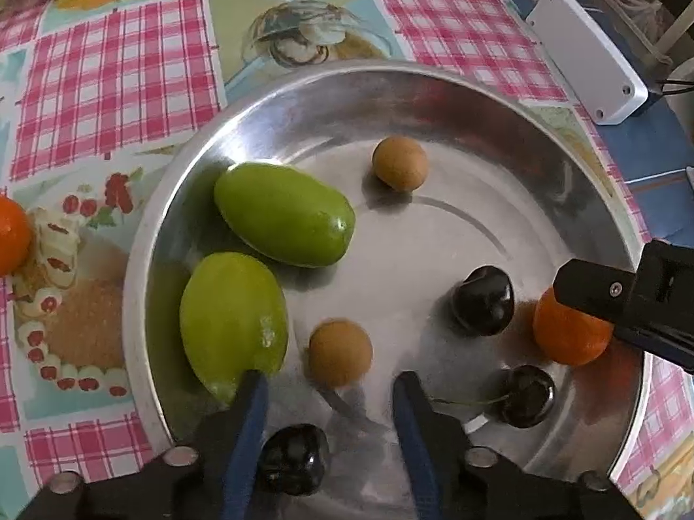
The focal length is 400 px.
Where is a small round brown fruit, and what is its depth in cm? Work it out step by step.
Pixel: (338, 347)
Edges: (340, 319), (340, 387)
Size in pixels = 387 − 319 = 68 px
Actual size ≈ 2.5 cm
Distance = focal length × actual size / size in pixels = 400 × 2.5 / 68 = 14.7 cm
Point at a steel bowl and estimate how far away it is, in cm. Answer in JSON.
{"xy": [506, 196], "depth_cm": 19.2}
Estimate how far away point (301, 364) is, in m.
0.155
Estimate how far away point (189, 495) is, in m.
0.066
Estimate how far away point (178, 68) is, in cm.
19.1
